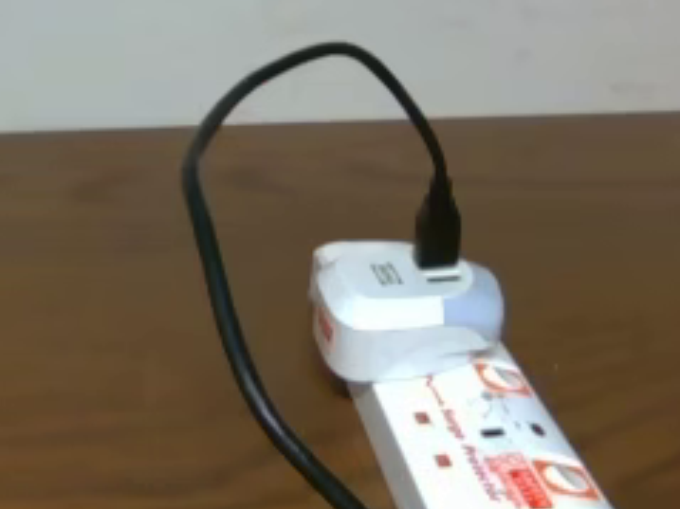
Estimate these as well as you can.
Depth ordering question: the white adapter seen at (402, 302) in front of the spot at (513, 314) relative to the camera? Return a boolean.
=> true
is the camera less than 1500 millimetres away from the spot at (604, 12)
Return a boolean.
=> true
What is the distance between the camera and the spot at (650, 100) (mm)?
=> 707 millimetres
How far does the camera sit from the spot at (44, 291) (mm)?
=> 434 millimetres
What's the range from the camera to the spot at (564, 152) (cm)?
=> 62.6 centimetres
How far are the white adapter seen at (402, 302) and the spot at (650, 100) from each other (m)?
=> 0.428 metres
